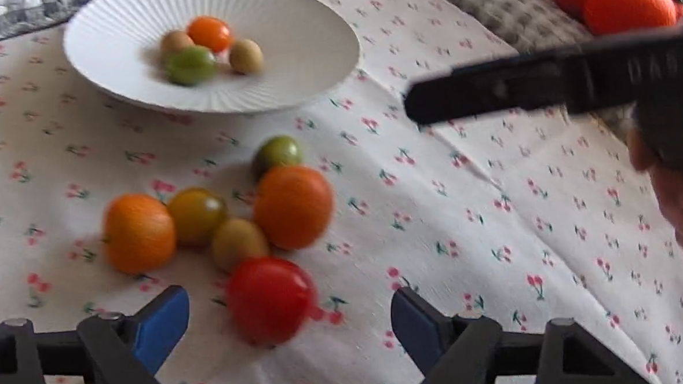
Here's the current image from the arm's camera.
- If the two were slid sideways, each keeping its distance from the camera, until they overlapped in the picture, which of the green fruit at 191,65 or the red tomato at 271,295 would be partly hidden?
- the green fruit
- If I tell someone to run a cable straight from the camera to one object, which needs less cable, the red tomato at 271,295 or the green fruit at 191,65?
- the red tomato
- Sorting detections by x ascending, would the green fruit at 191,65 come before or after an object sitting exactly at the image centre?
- before
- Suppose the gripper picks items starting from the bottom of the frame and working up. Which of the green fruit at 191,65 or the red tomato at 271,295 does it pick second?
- the green fruit
